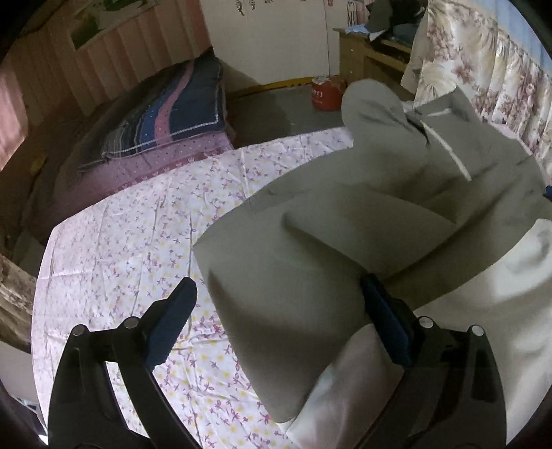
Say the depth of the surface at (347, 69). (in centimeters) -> approx. 138.2 centimeters
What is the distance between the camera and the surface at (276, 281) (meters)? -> approx. 0.099 meters
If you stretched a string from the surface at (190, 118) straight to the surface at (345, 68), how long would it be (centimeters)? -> approx. 142.0 centimeters
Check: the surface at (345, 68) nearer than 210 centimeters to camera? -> yep
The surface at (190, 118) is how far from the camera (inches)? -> approx. 32.7 inches
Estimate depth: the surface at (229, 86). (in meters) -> approx. 1.898 meters
